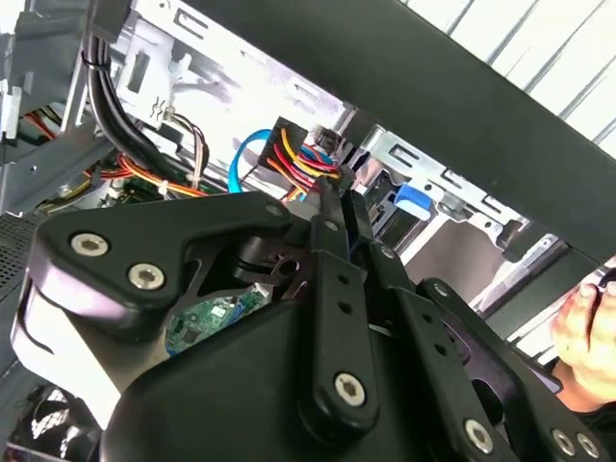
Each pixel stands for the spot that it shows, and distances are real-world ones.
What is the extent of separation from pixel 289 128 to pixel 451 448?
150mm

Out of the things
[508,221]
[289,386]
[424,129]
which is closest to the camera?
[289,386]

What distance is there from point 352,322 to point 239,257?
1.63 inches

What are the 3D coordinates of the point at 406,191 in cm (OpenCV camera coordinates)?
(4.5, -1.7, 17.1)

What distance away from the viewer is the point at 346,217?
14.8cm

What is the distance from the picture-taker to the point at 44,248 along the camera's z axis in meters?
0.066

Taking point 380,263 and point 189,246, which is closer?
point 189,246

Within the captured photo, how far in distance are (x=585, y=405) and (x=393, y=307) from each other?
0.574 m

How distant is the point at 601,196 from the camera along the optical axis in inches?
5.91

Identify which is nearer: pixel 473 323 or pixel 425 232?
pixel 473 323

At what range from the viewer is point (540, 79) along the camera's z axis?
11.18 inches

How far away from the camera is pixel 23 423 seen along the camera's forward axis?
1.055 ft

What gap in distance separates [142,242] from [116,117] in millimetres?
149

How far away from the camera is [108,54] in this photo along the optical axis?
16.8cm

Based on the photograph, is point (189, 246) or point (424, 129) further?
point (424, 129)

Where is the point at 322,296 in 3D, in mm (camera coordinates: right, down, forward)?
(3, 15, 83)

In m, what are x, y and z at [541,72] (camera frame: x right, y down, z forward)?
(0.175, -0.117, 0.282)

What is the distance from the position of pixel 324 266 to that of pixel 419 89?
0.257 ft

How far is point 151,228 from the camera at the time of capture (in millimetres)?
81

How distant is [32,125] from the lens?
320 mm

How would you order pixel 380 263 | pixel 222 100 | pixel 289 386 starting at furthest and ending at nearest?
pixel 222 100 → pixel 380 263 → pixel 289 386

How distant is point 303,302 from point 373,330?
2.1cm

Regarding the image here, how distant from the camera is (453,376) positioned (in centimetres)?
7.8
